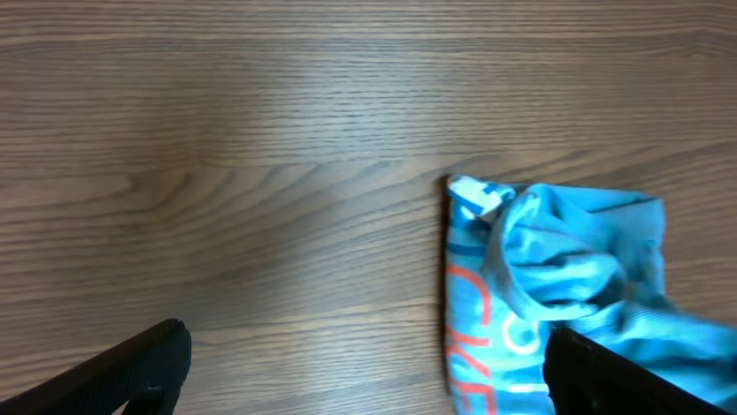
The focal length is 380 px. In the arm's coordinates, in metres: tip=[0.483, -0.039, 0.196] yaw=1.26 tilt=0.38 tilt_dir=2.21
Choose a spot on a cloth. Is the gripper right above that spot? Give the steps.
Cloth: pixel (554, 261)
Where the gripper would land: (309, 212)
Error right in the picture ≈ 0.176 m
Error up in the picture ≈ -0.032 m
Picture right, in the arm's axes = (cos(yaw), sin(yaw)) = (cos(1.26), sin(1.26)) = (0.306, 0.952)
Picture up, in the arm's axes = (-sin(yaw), cos(yaw)) = (-0.952, 0.306)
Move = error right × picture right + error up × picture up = 0.176 × (0.306, 0.952) + (-0.032) × (-0.952, 0.306) = (0.084, 0.158) m
Goal = tip + move = (0.483, -0.039) + (0.084, 0.158) = (0.567, 0.119) m
Distance to move = √(0.084² + 0.158²) = 0.179 m
Lined up (within 0.02 m)? 0.179 ≥ 0.02, so no
